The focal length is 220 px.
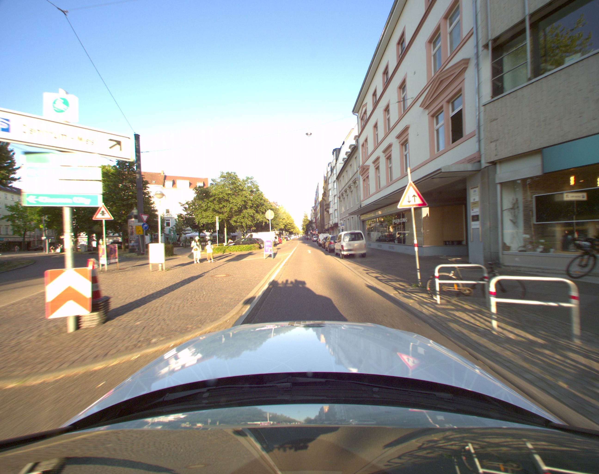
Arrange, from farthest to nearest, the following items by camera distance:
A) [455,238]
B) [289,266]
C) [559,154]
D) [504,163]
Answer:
[455,238]
[289,266]
[504,163]
[559,154]

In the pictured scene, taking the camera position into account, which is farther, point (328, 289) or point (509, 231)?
point (509, 231)

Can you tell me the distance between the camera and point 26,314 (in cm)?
460

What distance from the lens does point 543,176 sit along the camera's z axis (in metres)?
7.52

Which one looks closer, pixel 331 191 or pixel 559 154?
pixel 559 154

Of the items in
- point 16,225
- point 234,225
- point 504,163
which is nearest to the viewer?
point 504,163

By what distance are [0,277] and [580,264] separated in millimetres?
23454

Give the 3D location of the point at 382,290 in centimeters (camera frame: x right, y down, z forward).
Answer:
(224, 152, 635)

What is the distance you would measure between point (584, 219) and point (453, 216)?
6.32 metres

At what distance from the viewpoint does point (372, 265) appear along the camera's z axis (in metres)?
10.9

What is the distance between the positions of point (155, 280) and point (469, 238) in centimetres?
1232

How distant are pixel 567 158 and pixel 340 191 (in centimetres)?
3370

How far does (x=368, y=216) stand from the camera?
22.6 metres

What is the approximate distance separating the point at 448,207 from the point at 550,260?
6214mm

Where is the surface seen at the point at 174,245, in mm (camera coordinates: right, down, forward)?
(-26929, 2008, 46810)

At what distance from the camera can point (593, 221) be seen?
241 inches

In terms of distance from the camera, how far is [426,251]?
41.2 ft

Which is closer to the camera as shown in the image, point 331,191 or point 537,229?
point 537,229

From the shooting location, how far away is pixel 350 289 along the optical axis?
6421 millimetres

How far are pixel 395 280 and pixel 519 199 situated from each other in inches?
198

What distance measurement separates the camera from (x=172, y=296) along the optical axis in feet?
19.0

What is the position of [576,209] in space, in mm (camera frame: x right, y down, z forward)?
(7515, -718, 6185)

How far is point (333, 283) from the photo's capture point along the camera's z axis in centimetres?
725
